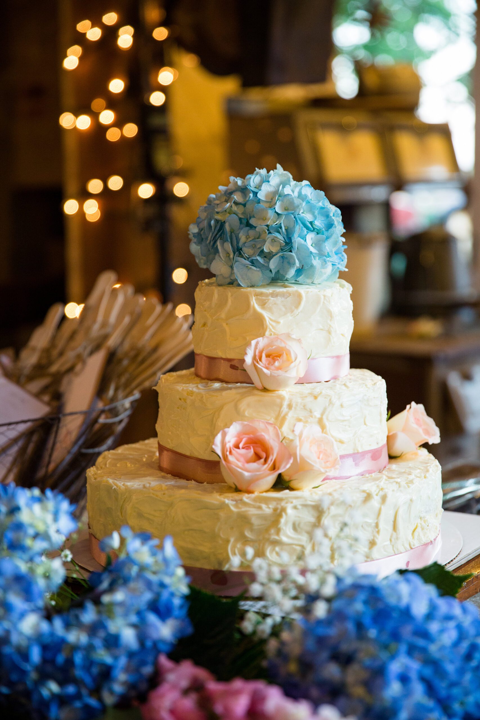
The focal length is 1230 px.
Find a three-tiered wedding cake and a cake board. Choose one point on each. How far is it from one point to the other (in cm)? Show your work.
Three-tiered wedding cake: pixel (271, 406), depth ≈ 120.3 cm
Cake board: pixel (419, 560), depth ≈ 124.1 cm
Offset in the image plane ≈ 21.8 cm
Depth offset = 124.1 − 120.3 = 3.8 cm
Total distance = √(offset in the image plane² + depth offset²) = √(21.8² + 3.8²) = 22.1 cm
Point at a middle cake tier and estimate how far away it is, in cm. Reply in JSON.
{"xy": [282, 408], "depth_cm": 120.2}
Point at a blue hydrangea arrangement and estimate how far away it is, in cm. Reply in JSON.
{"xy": [268, 233], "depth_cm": 121.6}
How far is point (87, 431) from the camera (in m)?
1.446
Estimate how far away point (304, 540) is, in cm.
116.6
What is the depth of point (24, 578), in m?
0.921
